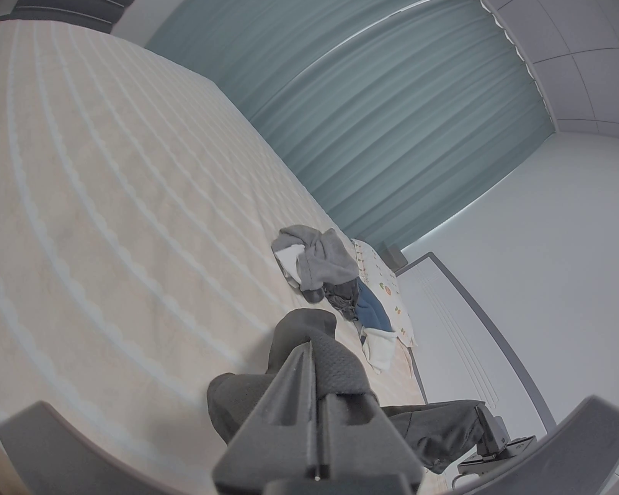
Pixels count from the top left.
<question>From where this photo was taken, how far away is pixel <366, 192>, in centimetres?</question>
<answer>about 155.7 cm</answer>
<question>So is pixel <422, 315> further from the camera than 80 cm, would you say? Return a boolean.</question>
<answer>true</answer>
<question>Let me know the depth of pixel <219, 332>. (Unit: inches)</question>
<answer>about 9.8 in</answer>
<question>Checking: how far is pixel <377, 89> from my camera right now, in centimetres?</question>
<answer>about 120.0 cm</answer>
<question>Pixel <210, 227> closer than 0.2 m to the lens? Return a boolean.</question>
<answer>false</answer>
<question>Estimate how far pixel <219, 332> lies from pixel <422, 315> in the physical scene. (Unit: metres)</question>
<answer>about 1.123 m</answer>
